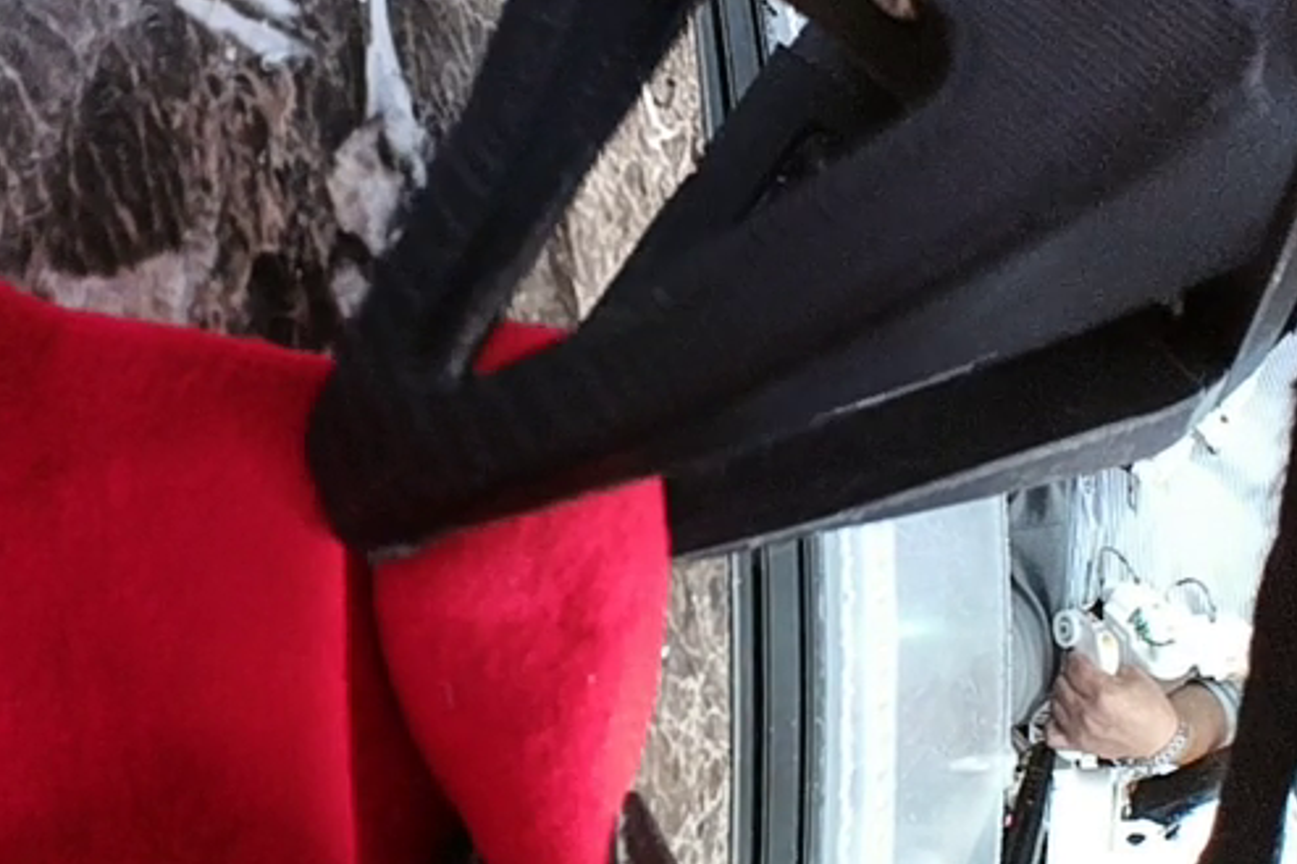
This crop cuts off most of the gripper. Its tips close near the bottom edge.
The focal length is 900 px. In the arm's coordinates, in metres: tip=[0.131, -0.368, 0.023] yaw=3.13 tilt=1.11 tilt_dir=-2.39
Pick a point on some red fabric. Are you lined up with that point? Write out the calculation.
Red fabric: at (64, 702)
Where the gripper would land, going straight down: (467, 808)
Error right in the image ≈ -0.053 m
Error up in the image ≈ 0.017 m
Image right, in the arm's axes = (cos(yaw), sin(yaw)) = (cos(3.13), sin(3.13)) = (-1.000, 0.012)
Image up, in the arm's axes = (-sin(yaw), cos(yaw)) = (-0.012, -1.000)
Move = error right × image right + error up × image up = -0.053 × (-1.000, 0.012) + 0.017 × (-0.012, -1.000) = (0.053, -0.018) m
Target = tip + move = (0.131, -0.368) + (0.053, -0.018) = (0.184, -0.386) m
Distance to move = √(0.053² + (-0.018)²) = 0.056 m
Lined up (within 0.02 m)? 0.056 ≥ 0.02, so no
